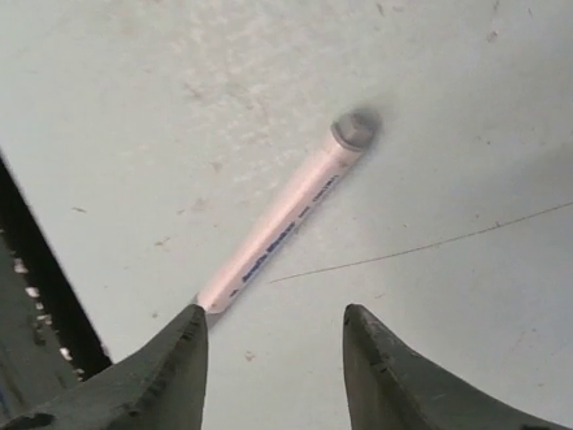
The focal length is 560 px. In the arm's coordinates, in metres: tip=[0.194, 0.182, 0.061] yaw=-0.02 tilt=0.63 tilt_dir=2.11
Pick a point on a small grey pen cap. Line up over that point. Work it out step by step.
Small grey pen cap: at (357, 124)
Spot straight below the gripper: (332, 244)
Offset right in the picture ≈ 0.009 m
Offset up in the picture ≈ 0.043 m
Picture right, in the arm's axes = (cos(yaw), sin(yaw)) = (cos(-0.02), sin(-0.02)) = (1.000, -0.020)
Picture up, in the arm's axes = (-sin(yaw), cos(yaw)) = (0.020, 1.000)
Move = offset right · picture right + offset up · picture up = 0.009 · (1.000, -0.020) + 0.043 · (0.020, 1.000) = (0.010, 0.043) m
Goal = tip + move = (0.194, 0.182) + (0.010, 0.043) = (0.204, 0.225) m
Distance to move = √(0.010² + 0.043²) = 0.044 m
Already lined up (within 0.02 m)? 0.044 ≥ 0.02, so no
